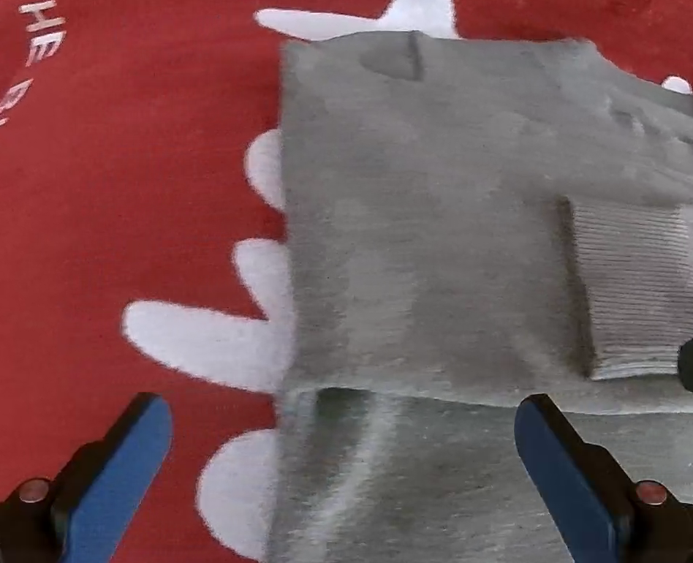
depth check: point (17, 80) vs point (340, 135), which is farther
point (17, 80)

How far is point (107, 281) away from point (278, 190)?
94 mm

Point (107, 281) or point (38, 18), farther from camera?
point (38, 18)

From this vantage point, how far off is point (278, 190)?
209 mm

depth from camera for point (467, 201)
203 mm

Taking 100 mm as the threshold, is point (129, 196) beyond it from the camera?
yes

